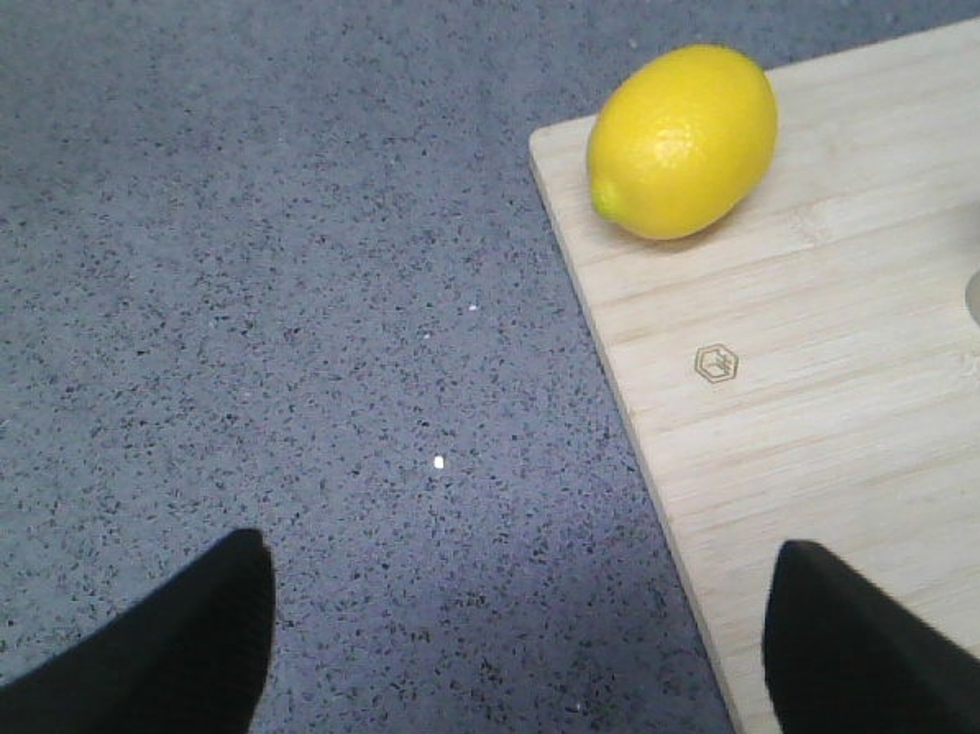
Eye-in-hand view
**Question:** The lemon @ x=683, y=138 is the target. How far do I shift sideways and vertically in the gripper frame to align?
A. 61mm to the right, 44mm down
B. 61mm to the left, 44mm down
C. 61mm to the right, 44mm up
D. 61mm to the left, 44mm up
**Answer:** C

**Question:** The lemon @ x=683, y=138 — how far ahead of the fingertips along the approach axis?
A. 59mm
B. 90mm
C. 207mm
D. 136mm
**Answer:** C

